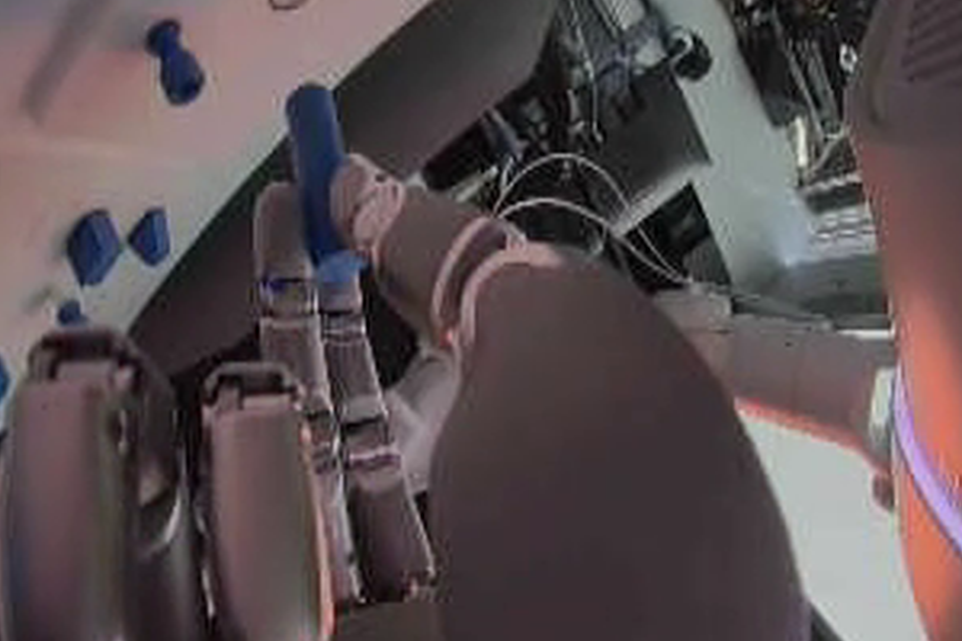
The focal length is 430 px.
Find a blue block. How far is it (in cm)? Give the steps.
Position in the image: (91, 248)
Edges: (94, 209), (94, 283)
Size in pixels = 283 - 209 = 74 px
True size: about 2.4 cm
Distance from the camera = focal length * true size / size in pixels = 430 * 2.4 / 74 = 13.9 cm
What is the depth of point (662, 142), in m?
1.371
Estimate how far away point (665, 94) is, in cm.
134.7
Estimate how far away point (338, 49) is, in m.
0.197
